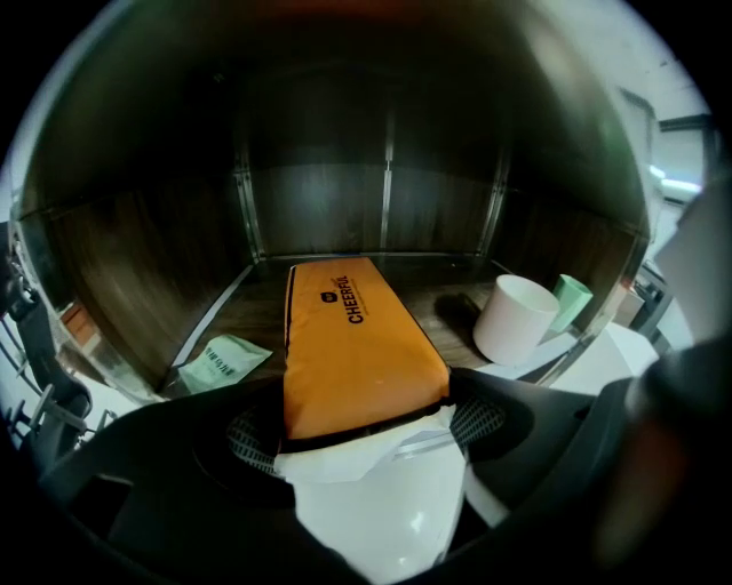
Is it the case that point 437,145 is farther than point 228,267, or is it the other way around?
point 437,145

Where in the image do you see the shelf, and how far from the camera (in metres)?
(257, 314), 0.230 metres

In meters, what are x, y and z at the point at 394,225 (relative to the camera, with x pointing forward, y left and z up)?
(0.461, -0.071, 0.181)

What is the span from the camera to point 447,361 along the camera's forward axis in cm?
18.7

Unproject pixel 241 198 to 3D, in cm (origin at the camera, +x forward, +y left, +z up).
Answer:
(34.0, 31.2, 22.9)

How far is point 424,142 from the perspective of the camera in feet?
1.118

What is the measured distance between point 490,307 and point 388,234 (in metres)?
0.356

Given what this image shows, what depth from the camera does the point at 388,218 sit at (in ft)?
1.473

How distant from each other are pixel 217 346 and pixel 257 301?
9.9 centimetres

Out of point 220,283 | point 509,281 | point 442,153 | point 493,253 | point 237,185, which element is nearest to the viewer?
point 509,281

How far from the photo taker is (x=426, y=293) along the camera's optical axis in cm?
29.4

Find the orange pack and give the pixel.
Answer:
(355, 343)

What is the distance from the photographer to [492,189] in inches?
16.53

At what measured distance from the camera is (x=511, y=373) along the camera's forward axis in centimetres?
18.3

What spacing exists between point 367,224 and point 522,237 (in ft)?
1.477

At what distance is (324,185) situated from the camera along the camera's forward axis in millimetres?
381

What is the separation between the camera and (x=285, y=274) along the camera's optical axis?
1.094 feet

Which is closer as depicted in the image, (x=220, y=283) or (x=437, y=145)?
(x=220, y=283)

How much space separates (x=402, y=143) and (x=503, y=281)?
1.293 feet
